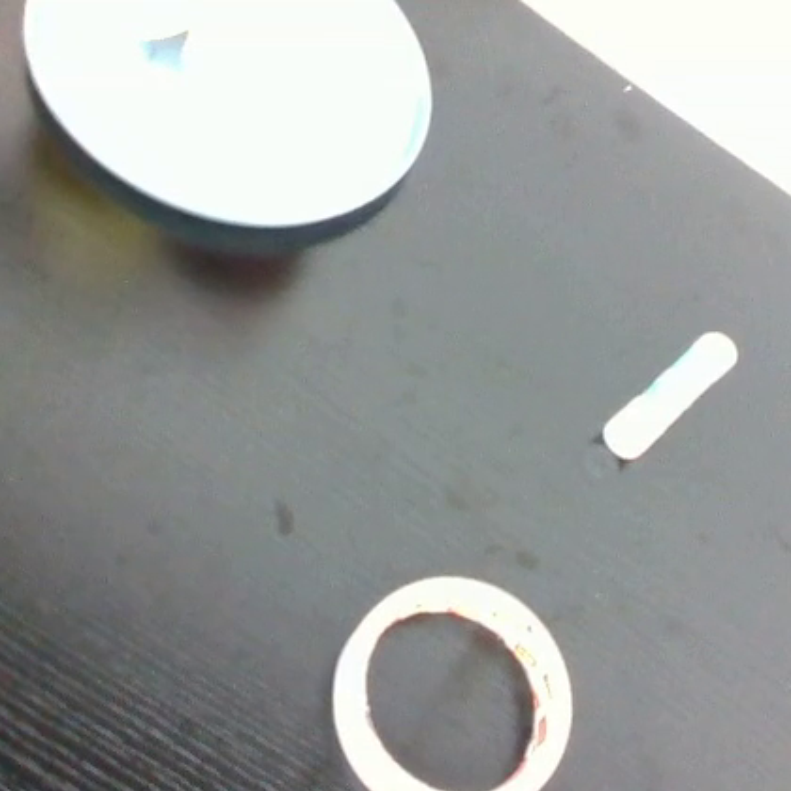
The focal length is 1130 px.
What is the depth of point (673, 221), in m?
0.597
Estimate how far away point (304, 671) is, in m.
0.427
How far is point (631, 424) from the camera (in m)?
0.522
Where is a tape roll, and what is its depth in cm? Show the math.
Position in the image: (464, 597)
Edges: (366, 616), (539, 789)
Size in the image = √((539 - 366)² + (789 - 616)²) = 245 px
Real size ≈ 9.0 cm
Distance = focal length · real size / size in the image = 1130 · 9.0 / 245 = 41.5 cm
